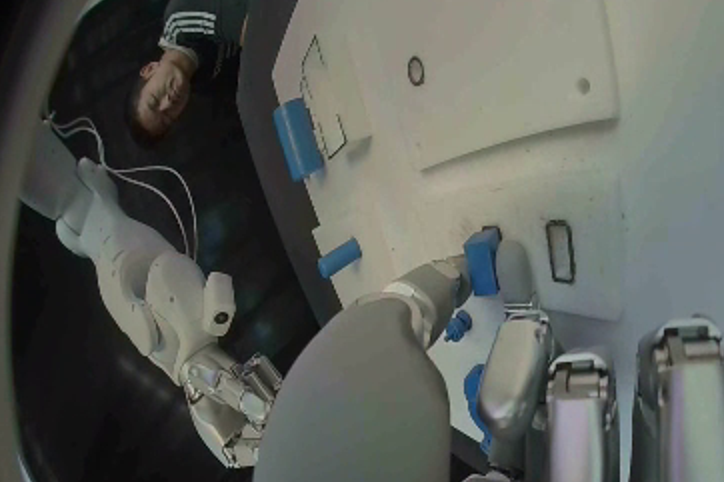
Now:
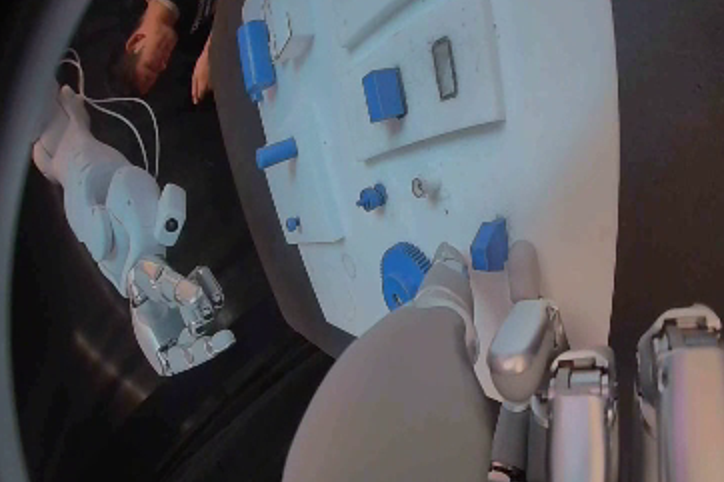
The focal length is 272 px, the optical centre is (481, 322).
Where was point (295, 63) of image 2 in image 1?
[348, 157]
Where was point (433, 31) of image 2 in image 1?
[547, 204]
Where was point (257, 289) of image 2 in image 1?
[302, 317]
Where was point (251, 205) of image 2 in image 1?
[299, 261]
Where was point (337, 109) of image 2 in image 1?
[409, 225]
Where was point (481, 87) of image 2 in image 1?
[603, 285]
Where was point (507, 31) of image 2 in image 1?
[637, 227]
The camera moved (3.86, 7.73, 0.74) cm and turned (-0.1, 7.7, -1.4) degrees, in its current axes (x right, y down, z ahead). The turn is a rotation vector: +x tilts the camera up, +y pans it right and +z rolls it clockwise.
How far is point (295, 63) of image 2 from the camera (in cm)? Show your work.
Same point in image 1: (348, 157)
Lens distortion: too large to triangulate
Depth by eye ≈ 17.2 cm
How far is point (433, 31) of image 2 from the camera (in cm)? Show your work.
Same point in image 1: (547, 204)
Lens distortion: too large to triangulate
Depth by eye ≈ 10.6 cm
